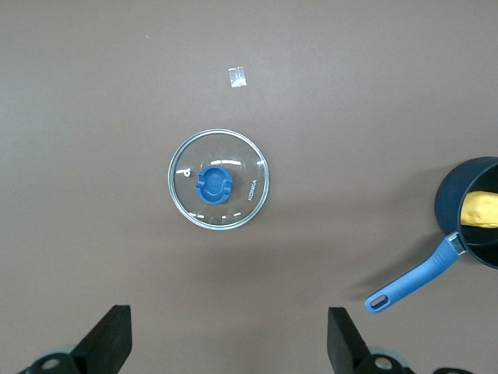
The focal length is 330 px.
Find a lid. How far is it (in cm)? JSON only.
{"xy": [218, 190], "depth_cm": 52.0}
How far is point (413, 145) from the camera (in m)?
0.55
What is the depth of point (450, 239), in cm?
49.4
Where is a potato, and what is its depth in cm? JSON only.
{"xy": [488, 210], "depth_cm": 51.1}
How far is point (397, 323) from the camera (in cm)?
59.7
